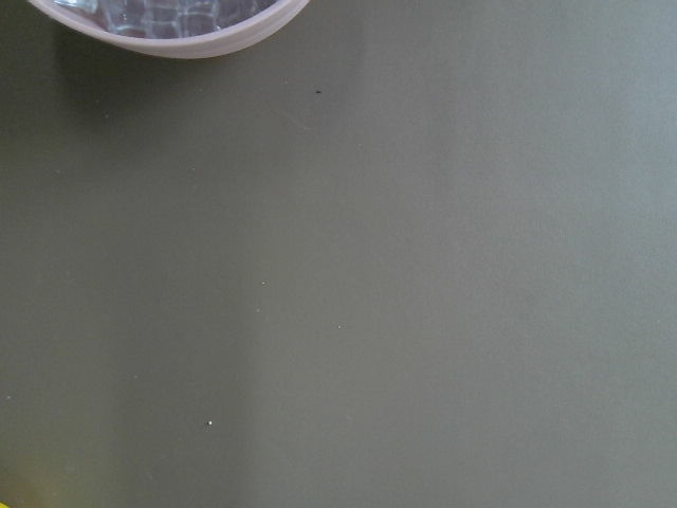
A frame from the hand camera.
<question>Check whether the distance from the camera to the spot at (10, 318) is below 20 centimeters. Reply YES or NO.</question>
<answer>NO.</answer>
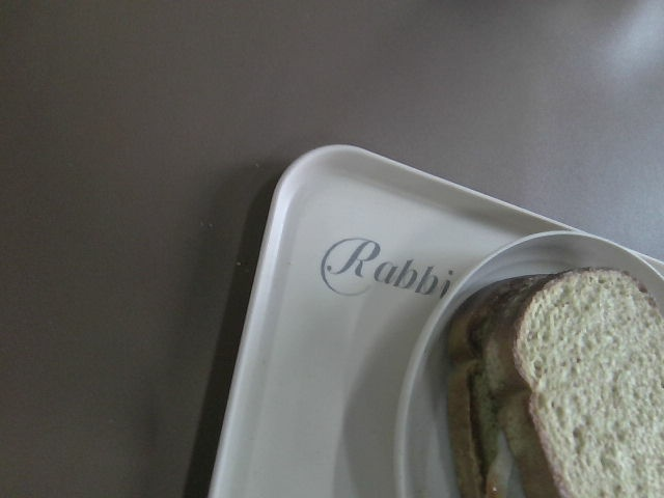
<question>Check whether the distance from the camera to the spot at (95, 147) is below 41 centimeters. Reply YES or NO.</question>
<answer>YES.</answer>
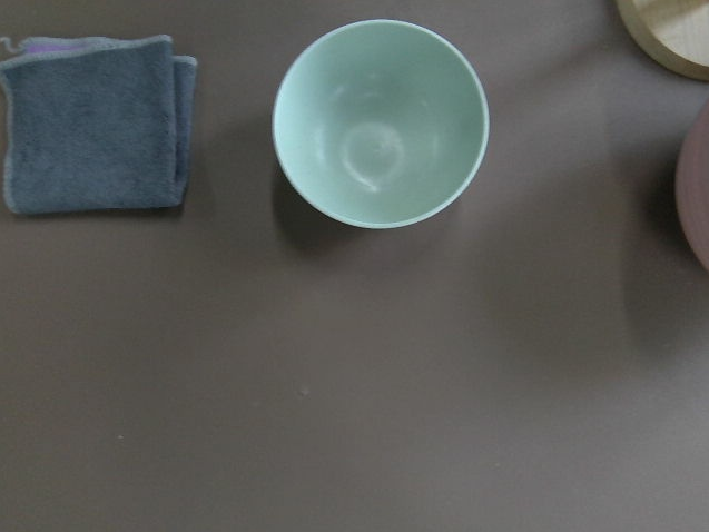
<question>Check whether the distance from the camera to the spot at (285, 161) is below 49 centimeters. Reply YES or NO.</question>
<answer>YES.</answer>
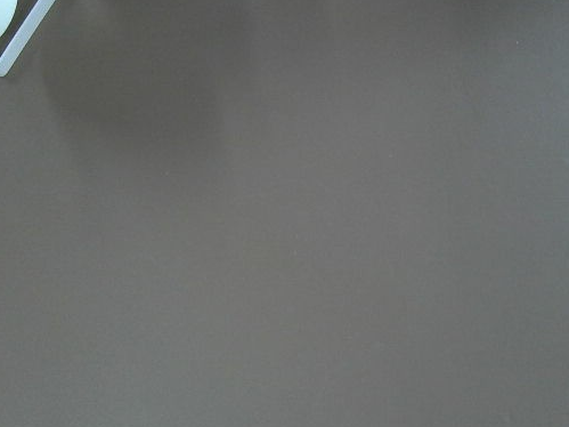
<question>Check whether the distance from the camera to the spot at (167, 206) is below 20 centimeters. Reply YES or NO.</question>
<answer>NO.</answer>
